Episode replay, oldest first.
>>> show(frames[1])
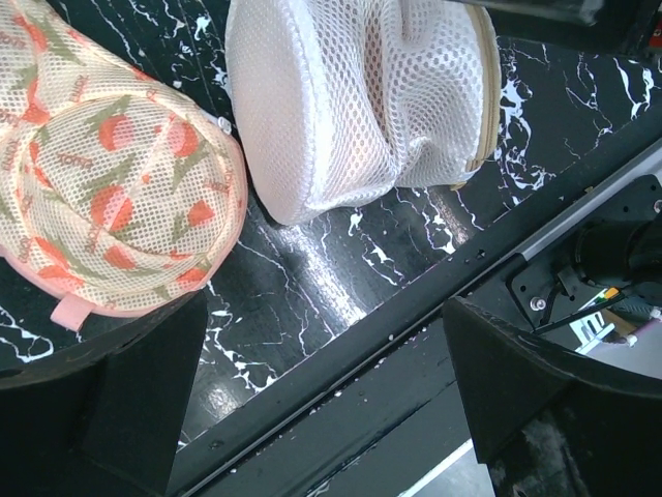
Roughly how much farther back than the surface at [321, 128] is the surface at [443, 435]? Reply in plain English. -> It's 0.167 m deeper.
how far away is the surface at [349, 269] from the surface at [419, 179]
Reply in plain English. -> That's roughly 0.106 m.
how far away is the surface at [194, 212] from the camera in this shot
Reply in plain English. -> Estimated at 0.297 m.
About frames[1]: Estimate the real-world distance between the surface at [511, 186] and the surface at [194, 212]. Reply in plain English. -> Just about 0.295 m.
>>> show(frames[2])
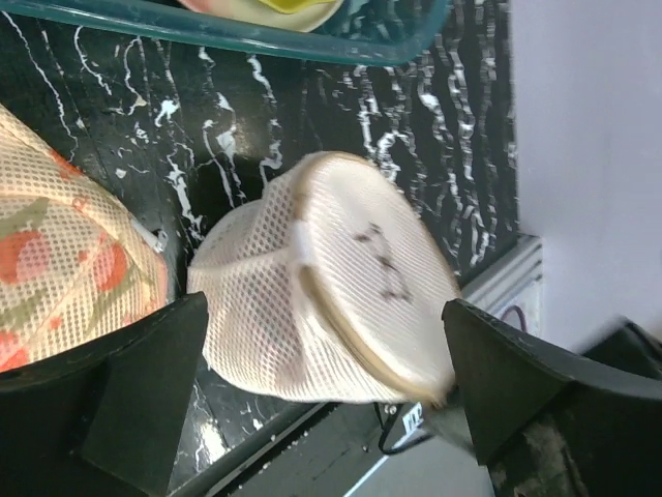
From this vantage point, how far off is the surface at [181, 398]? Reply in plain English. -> The camera is 0.123 m from the surface at [181, 398].
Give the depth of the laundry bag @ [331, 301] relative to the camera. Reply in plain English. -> Around 0.206 m.
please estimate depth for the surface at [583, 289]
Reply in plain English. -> Estimated at 0.661 m.
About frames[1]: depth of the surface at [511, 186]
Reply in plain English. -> The camera is 0.393 m from the surface at [511, 186].
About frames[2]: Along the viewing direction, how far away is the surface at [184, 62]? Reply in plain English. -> Approximately 0.278 m.
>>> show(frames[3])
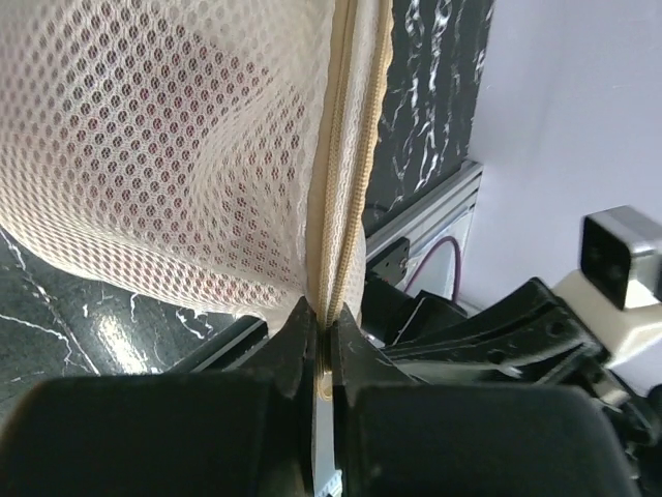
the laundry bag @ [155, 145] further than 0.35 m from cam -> No
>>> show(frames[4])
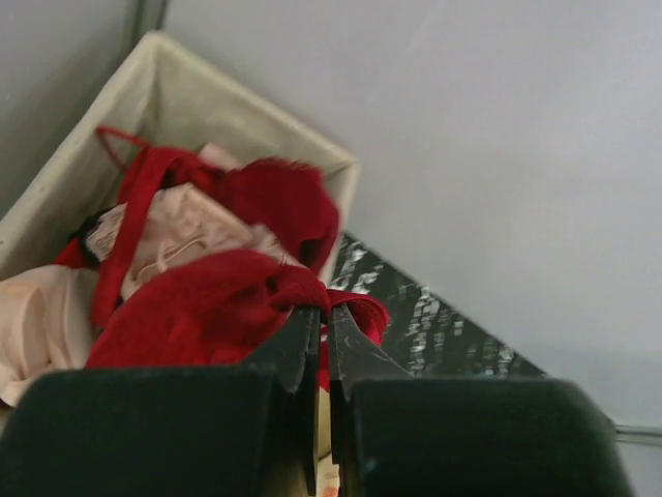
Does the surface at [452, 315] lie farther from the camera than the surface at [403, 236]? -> Yes
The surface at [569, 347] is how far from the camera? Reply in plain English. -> I'd estimate 0.717 m.
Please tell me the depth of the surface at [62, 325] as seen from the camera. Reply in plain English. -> Maybe 0.288 m.
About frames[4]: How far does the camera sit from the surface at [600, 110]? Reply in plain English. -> The depth is 0.353 m.
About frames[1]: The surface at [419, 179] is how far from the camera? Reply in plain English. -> It's 0.307 m away.
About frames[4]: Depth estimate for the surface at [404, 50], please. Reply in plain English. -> 0.371 m.
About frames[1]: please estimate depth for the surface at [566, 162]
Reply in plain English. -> 0.403 m, roughly.
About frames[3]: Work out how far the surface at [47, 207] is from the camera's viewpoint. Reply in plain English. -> It's roughly 0.153 m from the lens.
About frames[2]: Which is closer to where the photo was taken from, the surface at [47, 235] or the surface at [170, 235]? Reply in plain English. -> Closer: the surface at [47, 235]
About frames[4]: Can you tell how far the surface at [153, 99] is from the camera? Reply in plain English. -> 0.431 m.
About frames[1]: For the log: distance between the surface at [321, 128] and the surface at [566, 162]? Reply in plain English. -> Around 0.306 m.
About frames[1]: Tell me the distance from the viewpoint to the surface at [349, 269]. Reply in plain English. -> Estimated at 0.366 m.
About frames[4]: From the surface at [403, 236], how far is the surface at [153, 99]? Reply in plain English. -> 0.381 m
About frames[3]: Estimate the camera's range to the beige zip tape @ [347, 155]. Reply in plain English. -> Roughly 0.105 m.
